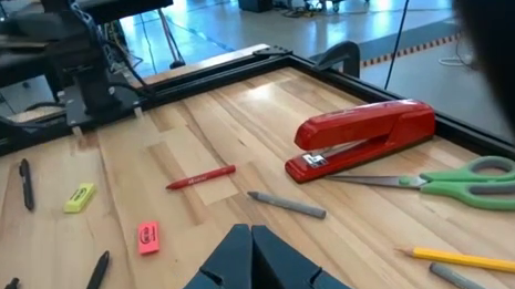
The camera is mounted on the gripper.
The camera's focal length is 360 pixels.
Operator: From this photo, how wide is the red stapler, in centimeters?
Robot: 6.3
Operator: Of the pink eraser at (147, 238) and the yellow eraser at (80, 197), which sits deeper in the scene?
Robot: yellow eraser
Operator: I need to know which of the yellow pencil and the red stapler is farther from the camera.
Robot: red stapler
